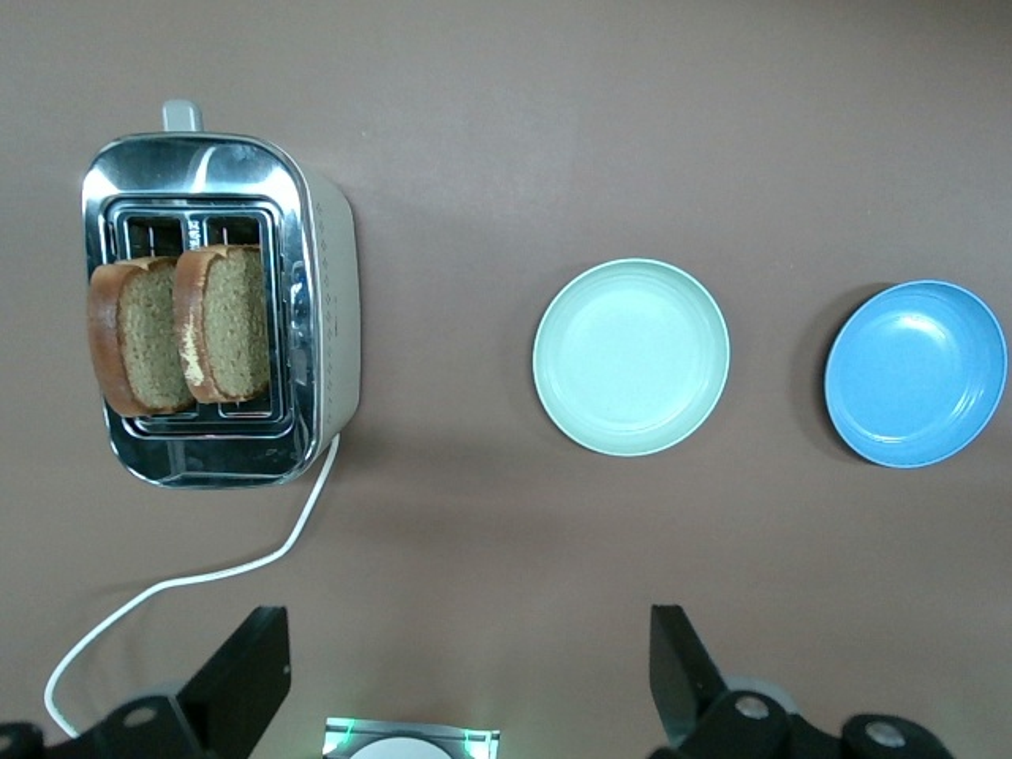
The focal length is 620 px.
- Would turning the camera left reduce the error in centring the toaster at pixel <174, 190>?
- yes
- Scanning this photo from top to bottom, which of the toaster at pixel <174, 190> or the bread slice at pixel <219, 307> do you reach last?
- the bread slice
